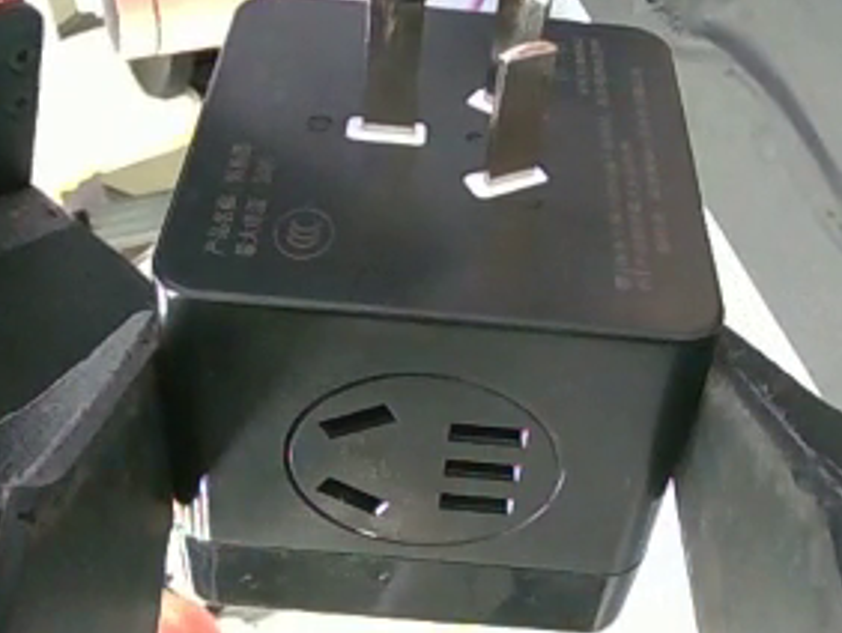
Prompt: How wide is the black cube-shaped plug adapter at (431,383), for grasping purposes?
Response: ~5.6 centimeters.

